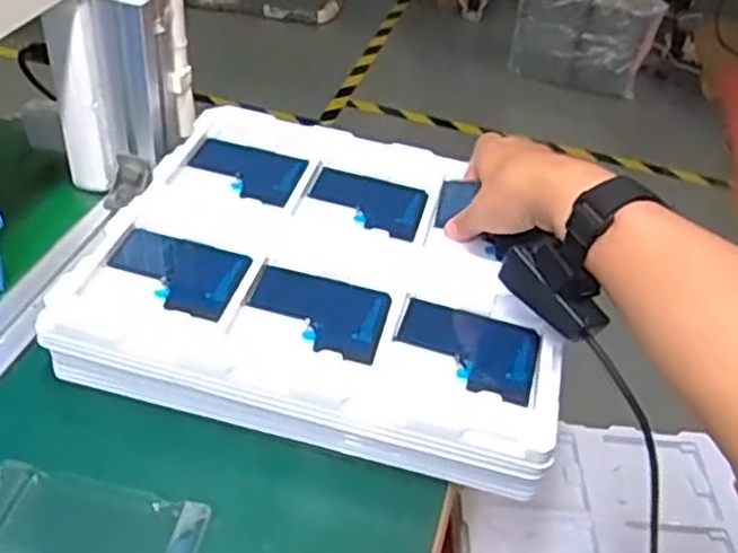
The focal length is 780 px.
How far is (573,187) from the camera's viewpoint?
466 millimetres

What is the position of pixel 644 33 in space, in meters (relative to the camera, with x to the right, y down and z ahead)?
(0.804, -0.709, 2.281)

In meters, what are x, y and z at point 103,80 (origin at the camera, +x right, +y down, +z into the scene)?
(-0.207, -0.152, 0.609)

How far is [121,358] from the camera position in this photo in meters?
0.470

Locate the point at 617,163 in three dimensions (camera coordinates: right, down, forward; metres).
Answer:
(0.719, -0.328, 2.262)

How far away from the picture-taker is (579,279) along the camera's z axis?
0.464 metres

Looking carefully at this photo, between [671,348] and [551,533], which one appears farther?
[551,533]

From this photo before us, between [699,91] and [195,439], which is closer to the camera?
[195,439]

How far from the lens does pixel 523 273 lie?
1.601 feet

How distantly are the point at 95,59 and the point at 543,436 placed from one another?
42.7cm

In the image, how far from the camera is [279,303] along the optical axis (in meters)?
0.517

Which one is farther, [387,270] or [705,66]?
[705,66]

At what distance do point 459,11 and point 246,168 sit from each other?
7.503ft

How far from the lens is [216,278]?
20.48 inches

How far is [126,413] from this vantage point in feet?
1.598

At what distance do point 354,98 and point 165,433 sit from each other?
1874 millimetres

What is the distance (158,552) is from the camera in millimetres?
425

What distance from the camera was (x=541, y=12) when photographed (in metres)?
2.366

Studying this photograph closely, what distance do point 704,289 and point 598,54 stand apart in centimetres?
211.3

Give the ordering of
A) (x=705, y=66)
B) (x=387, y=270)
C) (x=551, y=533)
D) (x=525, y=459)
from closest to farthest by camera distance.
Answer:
(x=525, y=459)
(x=387, y=270)
(x=551, y=533)
(x=705, y=66)

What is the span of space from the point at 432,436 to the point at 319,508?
3.32 inches

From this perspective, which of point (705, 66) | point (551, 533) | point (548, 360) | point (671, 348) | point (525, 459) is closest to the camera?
point (671, 348)

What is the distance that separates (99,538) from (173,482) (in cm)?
5.0
